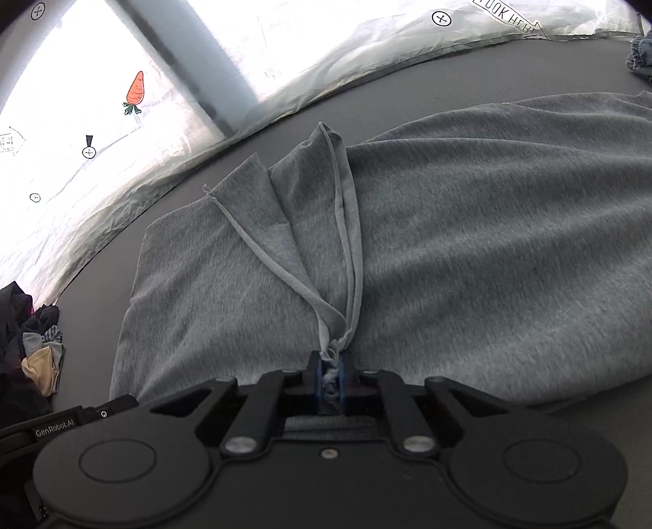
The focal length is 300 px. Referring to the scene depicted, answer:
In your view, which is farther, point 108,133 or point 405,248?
point 108,133

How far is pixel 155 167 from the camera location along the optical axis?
1.384 ft

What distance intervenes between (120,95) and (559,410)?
55.8 centimetres

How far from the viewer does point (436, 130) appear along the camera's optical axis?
0.22 meters

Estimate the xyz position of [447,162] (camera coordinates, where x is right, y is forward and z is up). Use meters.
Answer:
(0.085, 0.204, 0.090)

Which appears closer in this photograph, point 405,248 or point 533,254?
point 533,254

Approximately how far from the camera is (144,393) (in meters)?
0.19

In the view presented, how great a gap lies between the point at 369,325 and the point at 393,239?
0.06m

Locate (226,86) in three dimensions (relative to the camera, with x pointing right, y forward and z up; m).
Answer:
(-0.143, 0.327, 0.264)

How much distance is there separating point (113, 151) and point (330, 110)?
352mm

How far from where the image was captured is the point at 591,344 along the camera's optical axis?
4.06 inches

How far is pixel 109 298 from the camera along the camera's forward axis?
35.5 centimetres

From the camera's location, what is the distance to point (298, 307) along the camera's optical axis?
176 mm

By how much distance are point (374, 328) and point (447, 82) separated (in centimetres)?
30.5

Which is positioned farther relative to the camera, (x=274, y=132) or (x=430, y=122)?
(x=274, y=132)

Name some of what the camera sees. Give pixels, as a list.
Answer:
- folded blue garment (642, 53)

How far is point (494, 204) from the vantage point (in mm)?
174

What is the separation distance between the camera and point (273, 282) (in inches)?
7.53
